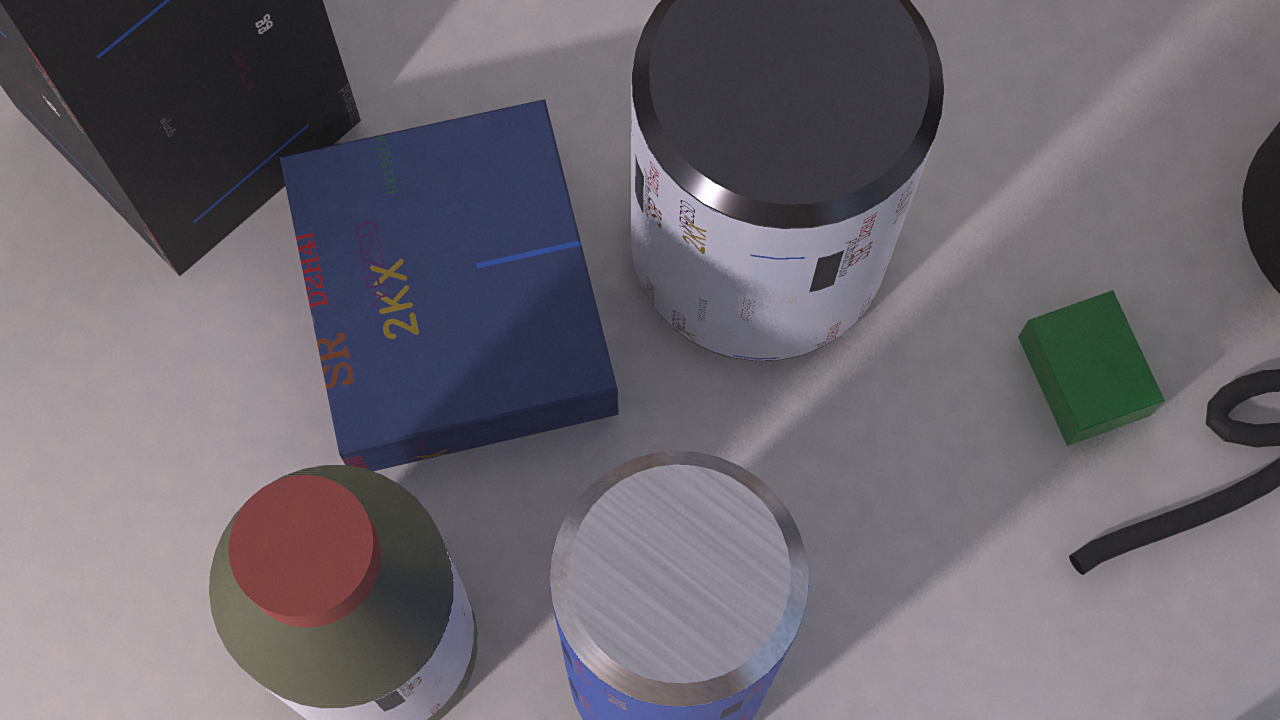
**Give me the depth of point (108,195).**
20.9 in

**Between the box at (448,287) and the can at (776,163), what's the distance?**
4.7 in

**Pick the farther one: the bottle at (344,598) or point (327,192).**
point (327,192)

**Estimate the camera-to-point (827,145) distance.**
17.2 in

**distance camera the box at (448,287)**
20.4 in

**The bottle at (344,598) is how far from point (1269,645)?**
10.4 in

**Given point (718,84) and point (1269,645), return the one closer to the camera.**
point (718,84)

